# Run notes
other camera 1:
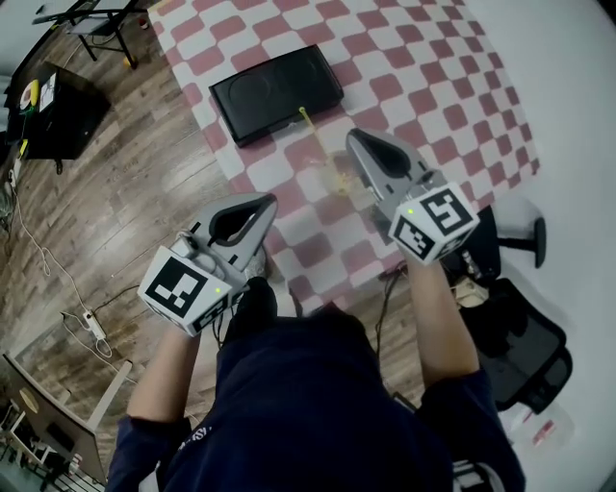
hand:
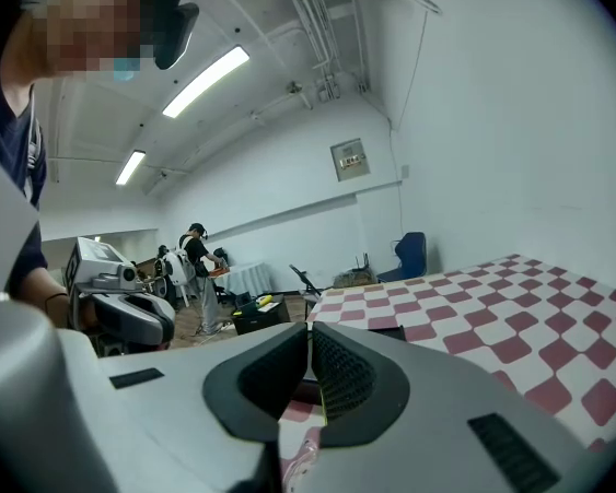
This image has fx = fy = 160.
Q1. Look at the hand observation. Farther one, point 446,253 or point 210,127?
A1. point 210,127

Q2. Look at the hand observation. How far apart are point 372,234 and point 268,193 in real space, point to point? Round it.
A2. 1.8 meters

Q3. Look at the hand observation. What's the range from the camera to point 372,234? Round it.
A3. 2.3 meters

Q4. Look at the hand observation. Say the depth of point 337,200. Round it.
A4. 2.4 meters

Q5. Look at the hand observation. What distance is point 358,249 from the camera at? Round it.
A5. 2.5 meters

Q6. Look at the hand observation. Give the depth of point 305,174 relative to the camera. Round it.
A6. 2.4 meters

